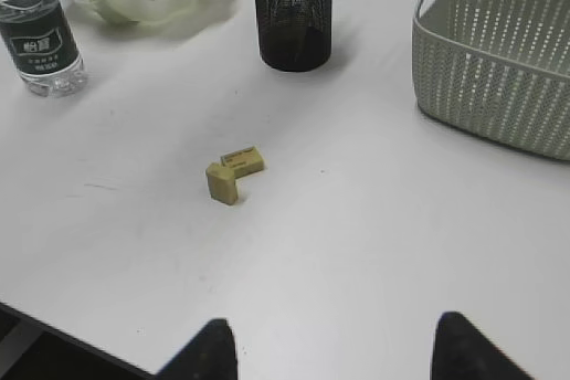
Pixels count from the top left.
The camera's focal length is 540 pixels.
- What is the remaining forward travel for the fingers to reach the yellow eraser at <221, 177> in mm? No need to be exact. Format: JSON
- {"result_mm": 316}
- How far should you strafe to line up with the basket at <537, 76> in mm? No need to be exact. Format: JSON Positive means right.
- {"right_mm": 164}
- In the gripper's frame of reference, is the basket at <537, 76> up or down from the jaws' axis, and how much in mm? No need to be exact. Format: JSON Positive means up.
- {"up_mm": 16}
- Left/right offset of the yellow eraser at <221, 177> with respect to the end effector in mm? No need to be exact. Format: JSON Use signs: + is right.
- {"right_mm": -86}
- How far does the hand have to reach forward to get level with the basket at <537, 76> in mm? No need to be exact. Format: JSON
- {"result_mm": 342}
